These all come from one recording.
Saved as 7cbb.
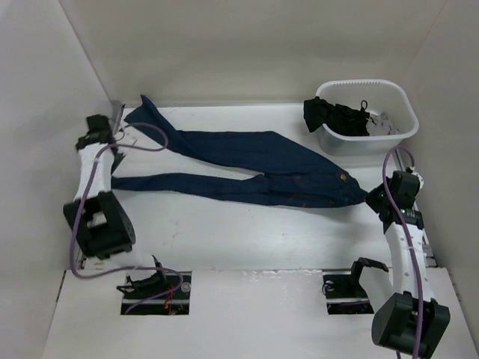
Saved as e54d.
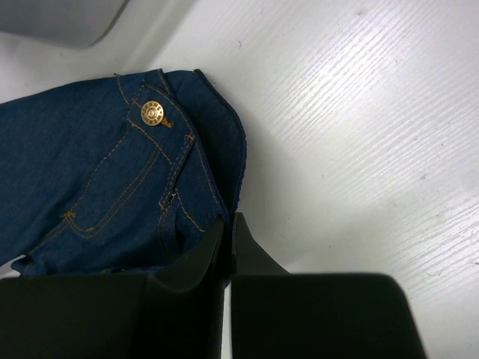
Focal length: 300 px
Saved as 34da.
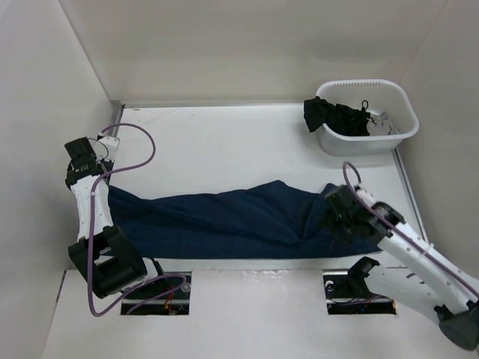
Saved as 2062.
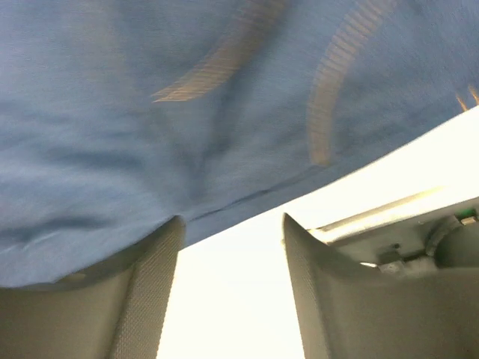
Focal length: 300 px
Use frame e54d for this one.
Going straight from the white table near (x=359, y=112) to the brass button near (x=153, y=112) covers 0.17 m.
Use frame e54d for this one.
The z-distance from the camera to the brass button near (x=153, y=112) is 0.26 m.
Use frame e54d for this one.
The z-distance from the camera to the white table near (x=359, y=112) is 0.21 m.
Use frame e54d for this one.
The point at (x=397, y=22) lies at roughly 0.19 m from the camera.
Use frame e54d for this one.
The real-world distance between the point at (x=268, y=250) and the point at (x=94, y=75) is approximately 0.25 m.
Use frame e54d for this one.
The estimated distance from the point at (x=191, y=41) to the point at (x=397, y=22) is 0.16 m.
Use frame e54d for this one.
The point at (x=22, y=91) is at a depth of 0.35 m.
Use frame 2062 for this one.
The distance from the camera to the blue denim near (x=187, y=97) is 0.21 m.
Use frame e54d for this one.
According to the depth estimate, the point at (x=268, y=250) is 0.25 m from the camera.
